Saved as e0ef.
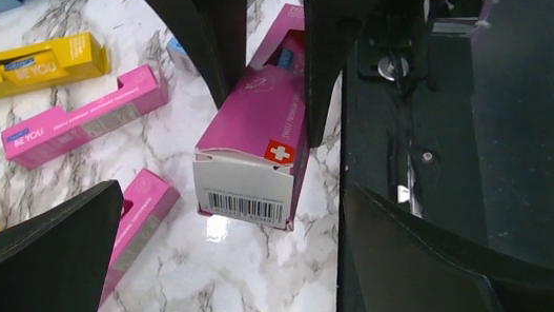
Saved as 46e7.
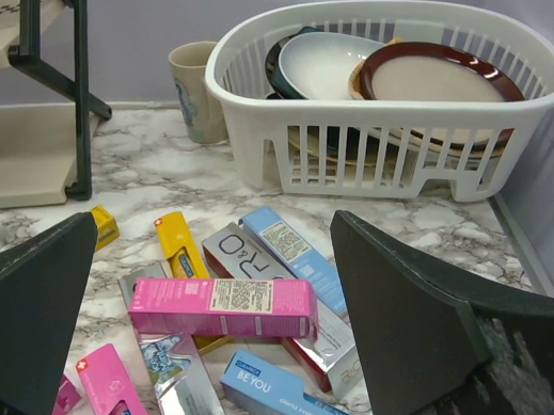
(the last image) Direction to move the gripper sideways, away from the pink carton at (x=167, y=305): right.
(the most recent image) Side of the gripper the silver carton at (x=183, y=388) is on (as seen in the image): left
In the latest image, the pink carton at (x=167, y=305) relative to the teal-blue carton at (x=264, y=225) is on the left.
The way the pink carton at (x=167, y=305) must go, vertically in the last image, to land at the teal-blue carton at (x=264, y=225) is up.
